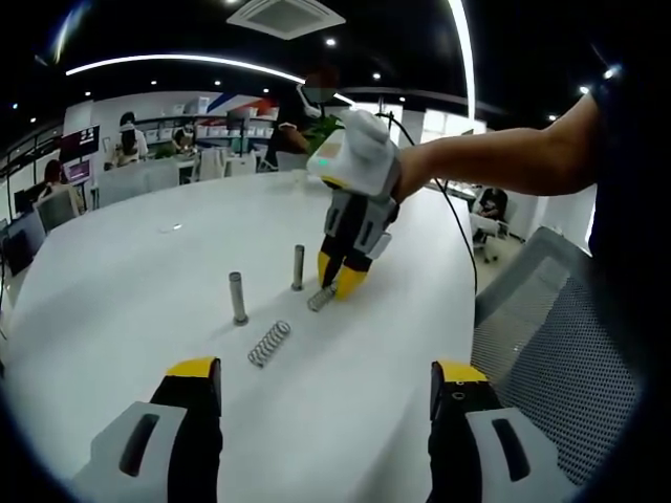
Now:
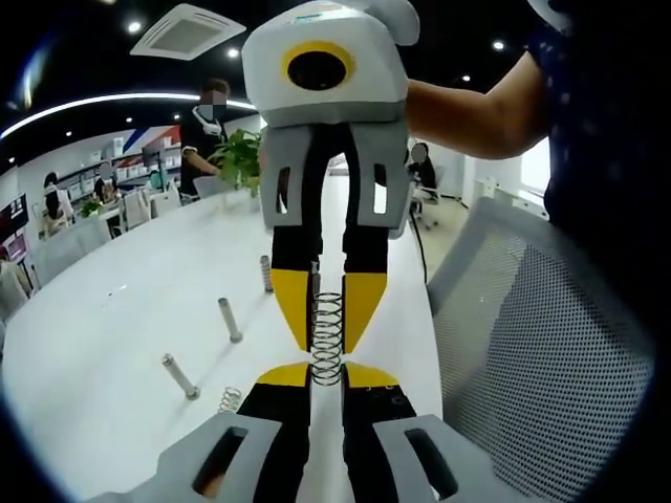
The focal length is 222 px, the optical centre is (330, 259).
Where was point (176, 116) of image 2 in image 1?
[265, 90]
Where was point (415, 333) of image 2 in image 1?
[456, 331]
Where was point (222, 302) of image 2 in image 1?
[298, 248]
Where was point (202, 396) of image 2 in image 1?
[250, 324]
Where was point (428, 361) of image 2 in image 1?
[461, 357]
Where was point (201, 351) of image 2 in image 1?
[260, 289]
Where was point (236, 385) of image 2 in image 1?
[287, 321]
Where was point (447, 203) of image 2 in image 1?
[511, 241]
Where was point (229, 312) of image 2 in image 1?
[301, 259]
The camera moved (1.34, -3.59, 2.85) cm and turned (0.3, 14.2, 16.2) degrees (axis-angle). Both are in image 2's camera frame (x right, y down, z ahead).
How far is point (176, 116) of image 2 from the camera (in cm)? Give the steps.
Same point in image 1: (265, 90)
Lens distortion: too large to triangulate
Depth by eye ≈ 305.6 cm
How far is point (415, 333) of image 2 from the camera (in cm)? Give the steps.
Same point in image 1: (456, 331)
Lens distortion: too large to triangulate
Depth by eye ≈ 24.2 cm
